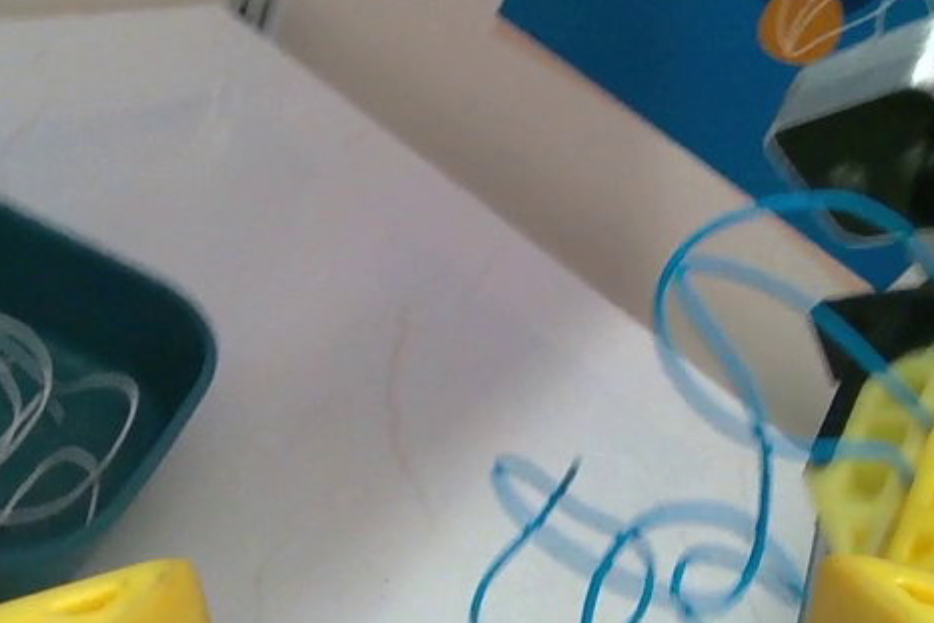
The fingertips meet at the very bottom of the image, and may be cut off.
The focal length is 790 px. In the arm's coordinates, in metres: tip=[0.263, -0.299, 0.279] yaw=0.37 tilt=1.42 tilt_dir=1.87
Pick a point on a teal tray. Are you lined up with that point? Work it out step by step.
Teal tray: at (153, 407)
Spot straight below the gripper: below the image
Error right in the image ≈ -0.077 m
Error up in the image ≈ 0.229 m
Image right, in the arm's axes = (cos(yaw), sin(yaw)) = (cos(0.37), sin(0.37)) = (0.932, 0.362)
Image up, in the arm's axes = (-sin(yaw), cos(yaw)) = (-0.362, 0.932)
Move = error right × image right + error up × image up = -0.077 × (0.932, 0.362) + 0.229 × (-0.362, 0.932) = (-0.155, 0.186) m
New position = tip + move = (0.263, -0.299) + (-0.155, 0.186) = (0.108, -0.113) m
Distance to move = √((-0.155)² + 0.186²) = 0.242 m
Lined up (within 0.02 m)? 0.242 ≥ 0.02, so no
